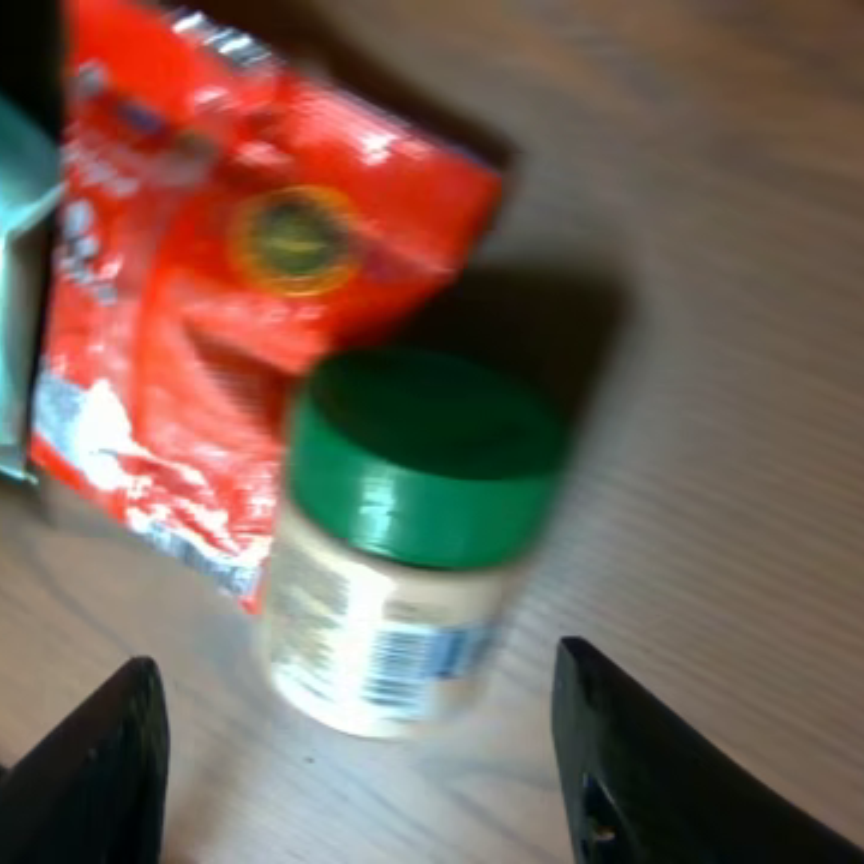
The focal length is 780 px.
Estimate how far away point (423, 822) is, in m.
0.299
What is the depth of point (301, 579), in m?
0.186
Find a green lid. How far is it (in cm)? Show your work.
Pixel: (426, 440)
Endpoints: (291, 432), (554, 485)
Span in pixels = √((554 - 291)² + (485 - 432)²) = 268 px
True span ≈ 6.1 cm
Distance from the camera = focal length · true span / span in pixels = 780 · 6.1 / 268 = 17.8 cm
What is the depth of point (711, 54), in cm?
16.5
